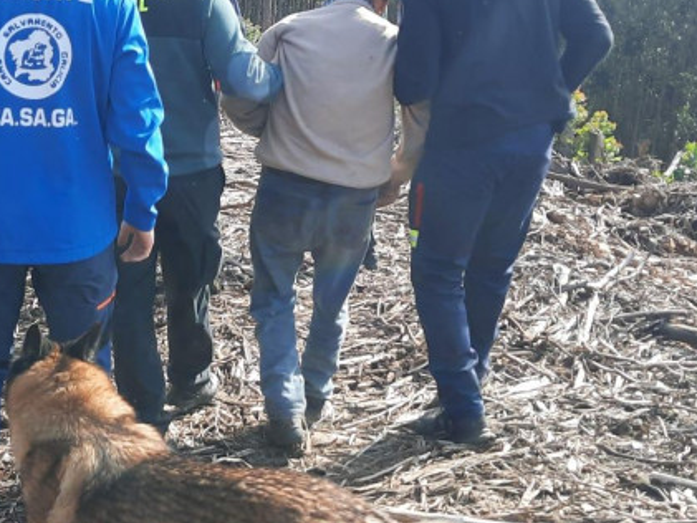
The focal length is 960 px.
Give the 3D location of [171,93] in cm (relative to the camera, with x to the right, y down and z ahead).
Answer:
(-75, -71, 398)

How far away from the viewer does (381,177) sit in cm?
432

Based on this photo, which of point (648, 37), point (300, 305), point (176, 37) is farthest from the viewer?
point (648, 37)

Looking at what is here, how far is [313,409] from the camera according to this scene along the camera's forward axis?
4617 mm

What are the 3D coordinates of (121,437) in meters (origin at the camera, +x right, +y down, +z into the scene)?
(-0.65, 0.50, 2.69)

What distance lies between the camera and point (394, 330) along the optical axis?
5920 mm

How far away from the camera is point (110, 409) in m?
2.78

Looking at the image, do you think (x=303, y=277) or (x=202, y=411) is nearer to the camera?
(x=202, y=411)

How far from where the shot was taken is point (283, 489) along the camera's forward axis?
2.46 m

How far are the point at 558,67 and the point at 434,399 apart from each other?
5.75 ft

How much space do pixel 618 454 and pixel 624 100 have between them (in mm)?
37942

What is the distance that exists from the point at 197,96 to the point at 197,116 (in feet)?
0.28

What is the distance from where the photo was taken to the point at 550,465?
14.3ft

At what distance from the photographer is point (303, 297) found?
6319 millimetres

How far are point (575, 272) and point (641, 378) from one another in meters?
1.60

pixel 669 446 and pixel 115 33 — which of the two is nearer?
pixel 115 33

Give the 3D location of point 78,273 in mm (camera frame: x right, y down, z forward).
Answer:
(-921, 43, 3191)

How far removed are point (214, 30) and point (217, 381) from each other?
1887 mm

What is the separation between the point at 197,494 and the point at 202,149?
6.34ft

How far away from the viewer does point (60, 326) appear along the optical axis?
3.25m

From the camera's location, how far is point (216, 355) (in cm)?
529

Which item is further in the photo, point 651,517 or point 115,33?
point 651,517

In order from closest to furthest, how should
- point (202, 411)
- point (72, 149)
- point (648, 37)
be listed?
point (72, 149)
point (202, 411)
point (648, 37)
